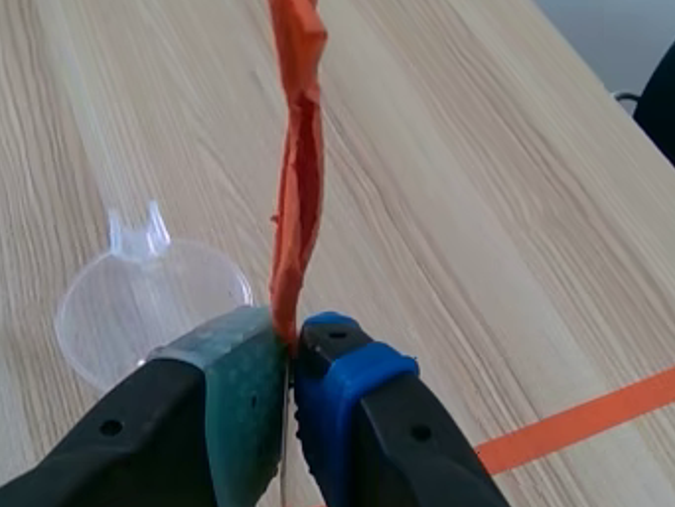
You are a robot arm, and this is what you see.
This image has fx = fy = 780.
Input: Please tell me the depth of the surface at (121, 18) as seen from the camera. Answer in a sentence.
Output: The distance from the camera to the surface at (121, 18) is 64 centimetres.
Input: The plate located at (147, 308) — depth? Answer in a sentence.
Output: The distance between the camera and the plate located at (147, 308) comes out to 44 centimetres.
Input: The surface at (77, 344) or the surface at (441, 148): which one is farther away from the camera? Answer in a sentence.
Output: Of the surface at (77, 344) and the surface at (441, 148), the more remote from the camera is the surface at (441, 148).
